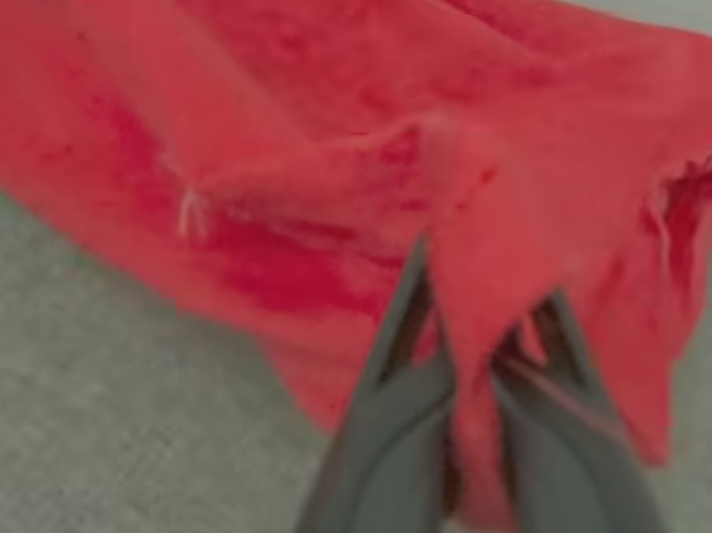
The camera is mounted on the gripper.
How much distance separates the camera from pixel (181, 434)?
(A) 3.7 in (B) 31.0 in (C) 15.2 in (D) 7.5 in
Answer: (D) 7.5 in
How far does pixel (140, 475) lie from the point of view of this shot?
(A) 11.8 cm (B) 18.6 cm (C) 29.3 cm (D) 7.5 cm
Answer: (B) 18.6 cm
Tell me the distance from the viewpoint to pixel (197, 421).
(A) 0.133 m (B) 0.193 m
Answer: (B) 0.193 m
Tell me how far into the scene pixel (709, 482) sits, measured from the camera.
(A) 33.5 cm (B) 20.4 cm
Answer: (B) 20.4 cm
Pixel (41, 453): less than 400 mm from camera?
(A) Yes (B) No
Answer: (A) Yes
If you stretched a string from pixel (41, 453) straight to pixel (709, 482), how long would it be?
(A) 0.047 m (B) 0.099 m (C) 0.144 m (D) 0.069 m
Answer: (C) 0.144 m
